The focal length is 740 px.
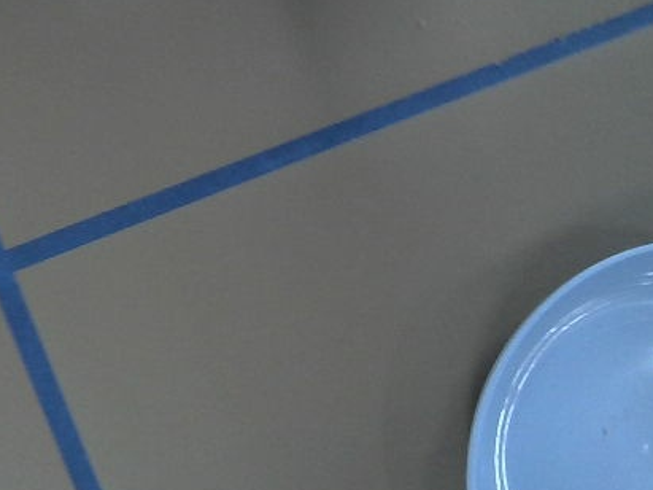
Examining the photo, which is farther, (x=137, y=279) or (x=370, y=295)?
(x=370, y=295)

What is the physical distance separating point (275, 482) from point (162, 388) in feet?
0.22

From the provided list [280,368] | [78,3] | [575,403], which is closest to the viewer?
[78,3]

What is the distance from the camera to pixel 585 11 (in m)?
0.35

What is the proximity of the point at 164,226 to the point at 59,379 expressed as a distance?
79 mm

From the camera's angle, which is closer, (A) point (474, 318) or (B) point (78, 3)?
(B) point (78, 3)

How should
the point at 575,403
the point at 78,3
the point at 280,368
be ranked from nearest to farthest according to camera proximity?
the point at 78,3 < the point at 280,368 < the point at 575,403

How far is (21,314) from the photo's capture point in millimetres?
300

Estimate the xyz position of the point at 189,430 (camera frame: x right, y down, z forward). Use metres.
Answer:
(-0.060, 0.081, 0.320)

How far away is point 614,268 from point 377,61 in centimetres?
13.8

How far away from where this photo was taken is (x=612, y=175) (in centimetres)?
35.7

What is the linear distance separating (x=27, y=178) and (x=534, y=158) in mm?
225

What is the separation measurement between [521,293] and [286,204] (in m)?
0.12

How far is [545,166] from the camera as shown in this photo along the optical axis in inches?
13.75

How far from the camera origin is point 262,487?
32.9 cm

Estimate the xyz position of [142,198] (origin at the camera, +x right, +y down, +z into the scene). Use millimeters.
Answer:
(-78, -20, 309)

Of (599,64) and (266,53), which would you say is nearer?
(266,53)

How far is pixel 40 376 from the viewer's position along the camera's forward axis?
0.30 metres

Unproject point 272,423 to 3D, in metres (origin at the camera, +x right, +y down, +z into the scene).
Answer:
(-0.024, 0.080, 0.328)

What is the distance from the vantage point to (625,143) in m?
0.36

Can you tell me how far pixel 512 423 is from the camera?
34.5cm

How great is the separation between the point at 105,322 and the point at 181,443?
6.3cm

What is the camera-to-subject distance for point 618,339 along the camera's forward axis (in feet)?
1.16
